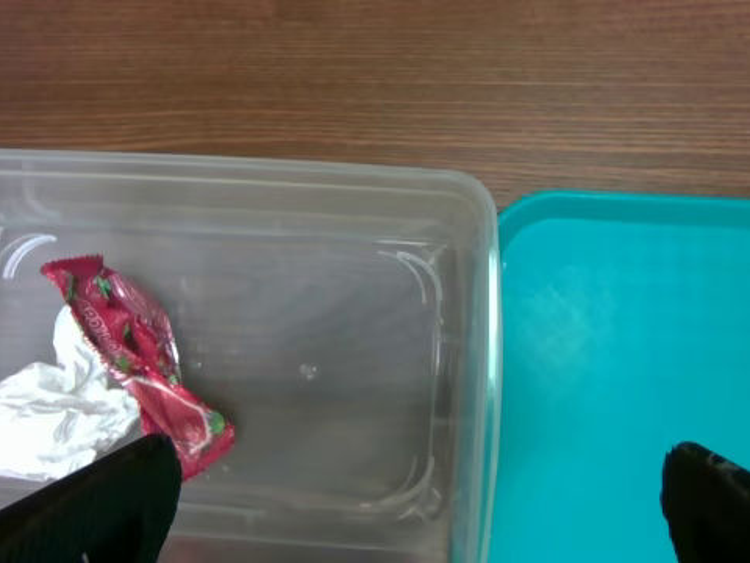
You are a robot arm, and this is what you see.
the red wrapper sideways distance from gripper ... 15.5 cm left.
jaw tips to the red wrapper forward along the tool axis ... 15.4 cm.
